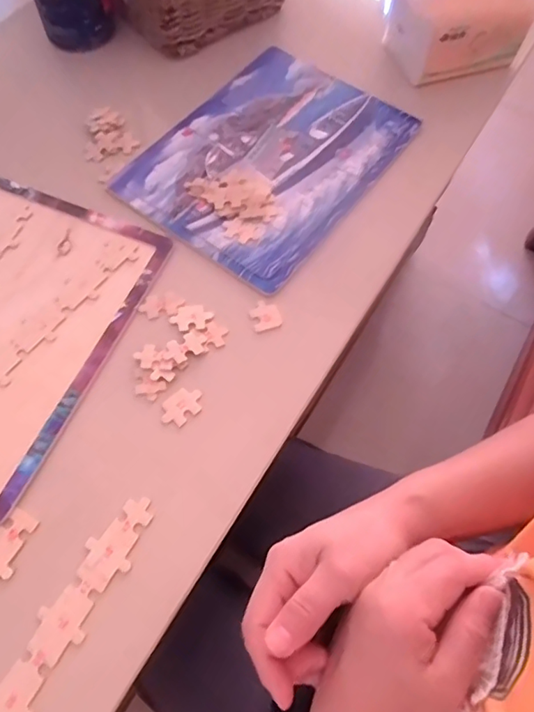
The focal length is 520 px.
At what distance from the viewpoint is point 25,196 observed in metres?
0.535

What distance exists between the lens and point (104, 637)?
1.204 ft

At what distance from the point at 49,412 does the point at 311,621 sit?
0.282 metres

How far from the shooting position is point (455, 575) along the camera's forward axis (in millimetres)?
267

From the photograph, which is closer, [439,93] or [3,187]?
[3,187]

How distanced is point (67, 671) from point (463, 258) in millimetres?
1119

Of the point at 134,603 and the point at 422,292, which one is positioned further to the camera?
the point at 422,292

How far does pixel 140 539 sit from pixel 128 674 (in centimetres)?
8.9

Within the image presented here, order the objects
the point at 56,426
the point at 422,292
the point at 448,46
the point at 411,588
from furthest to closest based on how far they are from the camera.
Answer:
1. the point at 422,292
2. the point at 448,46
3. the point at 56,426
4. the point at 411,588

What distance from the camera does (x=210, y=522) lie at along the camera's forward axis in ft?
1.346

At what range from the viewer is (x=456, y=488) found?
321 millimetres

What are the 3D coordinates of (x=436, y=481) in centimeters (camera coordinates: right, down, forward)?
(10.7, 7.9, 32.7)

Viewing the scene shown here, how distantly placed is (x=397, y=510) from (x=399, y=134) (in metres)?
0.444

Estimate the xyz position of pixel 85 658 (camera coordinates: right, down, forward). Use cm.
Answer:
(-12.7, 21.1, 36.2)

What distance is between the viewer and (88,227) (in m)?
0.523

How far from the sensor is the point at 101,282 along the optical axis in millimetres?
494

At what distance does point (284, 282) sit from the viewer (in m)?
0.497

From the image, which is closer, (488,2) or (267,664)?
(267,664)

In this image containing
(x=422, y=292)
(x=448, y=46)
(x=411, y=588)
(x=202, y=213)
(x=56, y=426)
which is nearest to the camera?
(x=411, y=588)

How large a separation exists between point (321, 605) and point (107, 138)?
515mm

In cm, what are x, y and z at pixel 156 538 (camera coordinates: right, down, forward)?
(-8.6, 14.2, 40.1)

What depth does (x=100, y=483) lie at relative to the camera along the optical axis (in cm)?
41.7

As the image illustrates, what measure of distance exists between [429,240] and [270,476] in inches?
33.01
